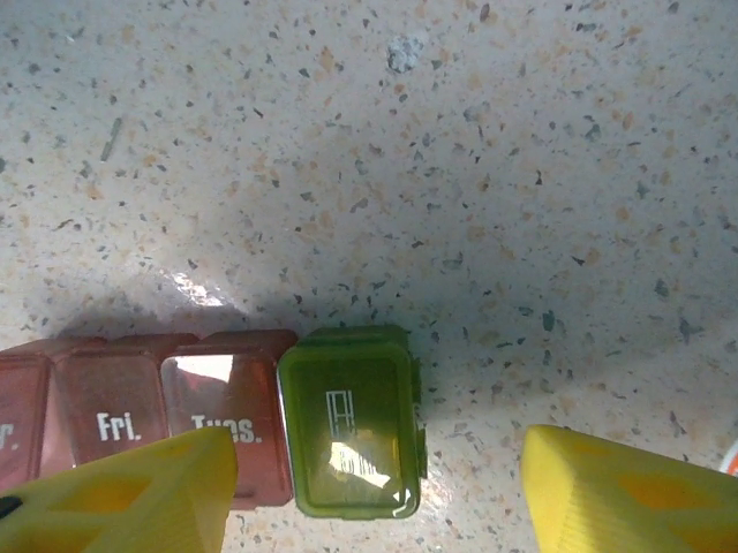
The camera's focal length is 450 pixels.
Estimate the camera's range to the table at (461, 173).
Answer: 10.8 centimeters.
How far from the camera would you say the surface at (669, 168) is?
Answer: 10.0 centimeters.
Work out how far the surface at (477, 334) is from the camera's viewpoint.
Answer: 11.4 centimeters.
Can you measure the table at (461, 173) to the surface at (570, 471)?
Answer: 6.8 centimeters.
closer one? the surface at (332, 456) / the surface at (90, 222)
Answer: The surface at (332, 456).
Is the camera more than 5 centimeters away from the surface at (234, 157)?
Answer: Yes.
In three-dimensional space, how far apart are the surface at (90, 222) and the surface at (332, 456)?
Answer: 9.3 centimeters.
